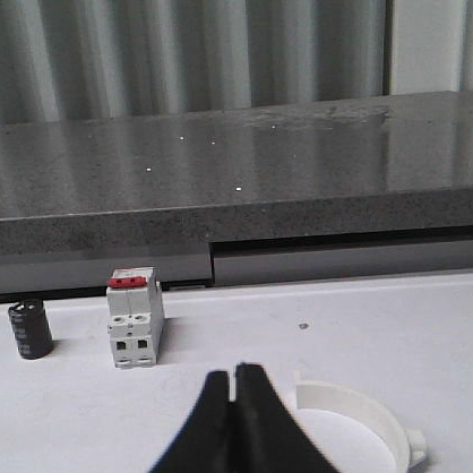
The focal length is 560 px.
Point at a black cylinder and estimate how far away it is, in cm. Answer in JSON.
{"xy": [27, 317], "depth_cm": 48.1}
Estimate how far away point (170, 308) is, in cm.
56.4
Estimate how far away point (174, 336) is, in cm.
51.4
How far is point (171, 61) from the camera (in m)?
1.023
